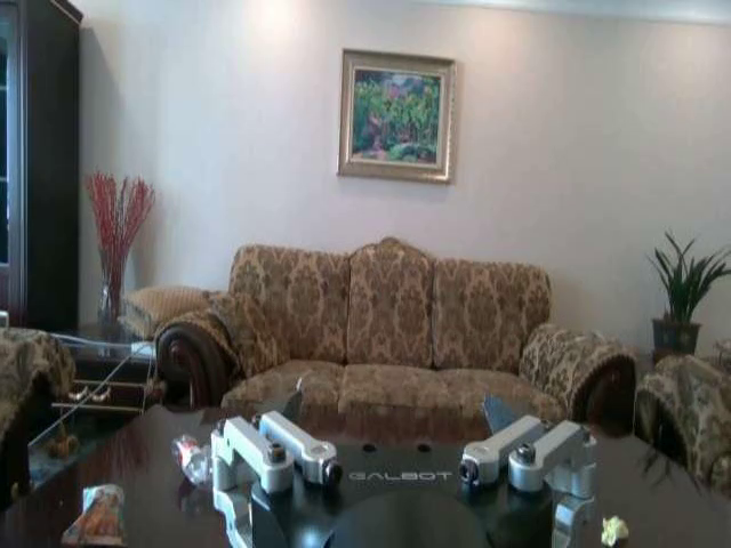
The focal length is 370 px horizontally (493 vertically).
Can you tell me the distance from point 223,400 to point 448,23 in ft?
7.84

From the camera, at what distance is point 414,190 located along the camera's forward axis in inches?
106.21

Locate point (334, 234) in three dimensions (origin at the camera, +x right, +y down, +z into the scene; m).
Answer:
(-0.257, -0.242, 2.688)

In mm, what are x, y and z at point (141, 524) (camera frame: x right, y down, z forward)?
(-456, 368, 731)

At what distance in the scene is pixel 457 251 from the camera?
2699mm

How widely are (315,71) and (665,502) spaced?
2571 mm

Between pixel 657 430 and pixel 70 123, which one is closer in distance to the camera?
pixel 657 430

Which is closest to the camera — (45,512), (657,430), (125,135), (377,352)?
(45,512)

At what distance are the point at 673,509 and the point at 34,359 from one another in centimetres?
192.8

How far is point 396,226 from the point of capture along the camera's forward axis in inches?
106.25

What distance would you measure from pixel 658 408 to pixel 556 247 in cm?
124.4

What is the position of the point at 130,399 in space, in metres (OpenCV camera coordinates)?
(-1.185, 0.447, 1.823)

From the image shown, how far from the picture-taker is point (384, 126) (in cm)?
266.4

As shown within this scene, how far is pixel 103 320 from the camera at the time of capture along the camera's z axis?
7.894ft

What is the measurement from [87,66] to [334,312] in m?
2.20

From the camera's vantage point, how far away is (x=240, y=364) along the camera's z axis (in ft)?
6.08

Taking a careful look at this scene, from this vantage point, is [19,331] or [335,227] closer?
[19,331]

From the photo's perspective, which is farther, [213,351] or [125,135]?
[125,135]

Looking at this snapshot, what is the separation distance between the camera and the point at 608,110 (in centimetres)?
272.0

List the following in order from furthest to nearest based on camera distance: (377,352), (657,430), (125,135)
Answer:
(125,135), (377,352), (657,430)

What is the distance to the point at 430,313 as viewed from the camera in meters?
2.40

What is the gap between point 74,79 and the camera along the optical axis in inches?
99.95

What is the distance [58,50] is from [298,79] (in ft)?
5.06
